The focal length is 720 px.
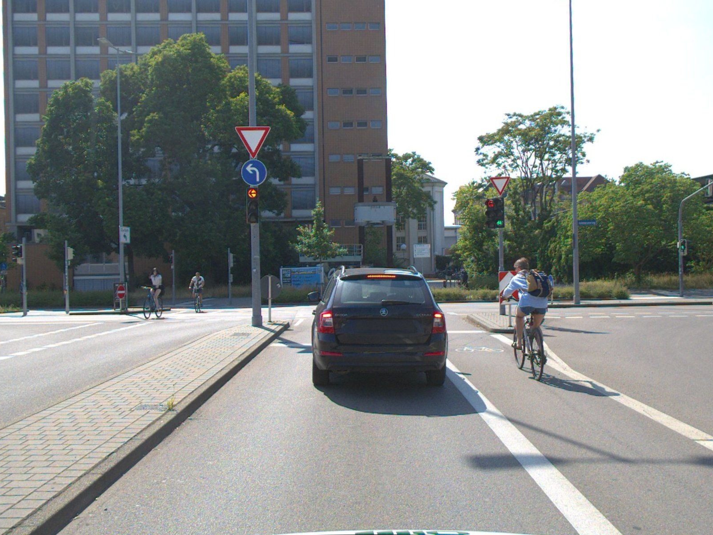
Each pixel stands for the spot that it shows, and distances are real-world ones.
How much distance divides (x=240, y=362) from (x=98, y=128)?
1881 inches

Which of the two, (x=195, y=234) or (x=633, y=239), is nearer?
(x=633, y=239)

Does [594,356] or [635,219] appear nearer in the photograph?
[594,356]

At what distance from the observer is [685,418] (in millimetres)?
7276

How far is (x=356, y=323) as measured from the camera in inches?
332

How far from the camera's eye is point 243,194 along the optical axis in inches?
2238

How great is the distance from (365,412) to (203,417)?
1.71m

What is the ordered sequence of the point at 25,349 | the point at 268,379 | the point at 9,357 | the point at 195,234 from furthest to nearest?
the point at 195,234 → the point at 25,349 → the point at 9,357 → the point at 268,379

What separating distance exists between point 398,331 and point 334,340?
76 cm

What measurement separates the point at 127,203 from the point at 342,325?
4696 centimetres

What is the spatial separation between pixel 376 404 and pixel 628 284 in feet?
149

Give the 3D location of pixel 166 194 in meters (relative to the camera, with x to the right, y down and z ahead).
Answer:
(-14.41, -5.29, 55.06)

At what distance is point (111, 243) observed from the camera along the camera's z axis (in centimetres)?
6198

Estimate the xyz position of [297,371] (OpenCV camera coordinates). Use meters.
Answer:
(-0.86, 1.43, 10.43)

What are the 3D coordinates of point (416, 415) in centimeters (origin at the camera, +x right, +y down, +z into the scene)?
(63, 147, 750)

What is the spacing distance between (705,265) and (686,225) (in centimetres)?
1020

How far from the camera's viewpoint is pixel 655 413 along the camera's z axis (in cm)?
745

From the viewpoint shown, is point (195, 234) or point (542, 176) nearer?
point (195, 234)

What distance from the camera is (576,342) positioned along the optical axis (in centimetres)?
1438

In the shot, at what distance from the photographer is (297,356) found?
1206 centimetres

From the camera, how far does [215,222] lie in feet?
182

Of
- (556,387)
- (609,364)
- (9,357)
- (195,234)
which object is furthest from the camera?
(195,234)

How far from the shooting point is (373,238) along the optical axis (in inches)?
2787
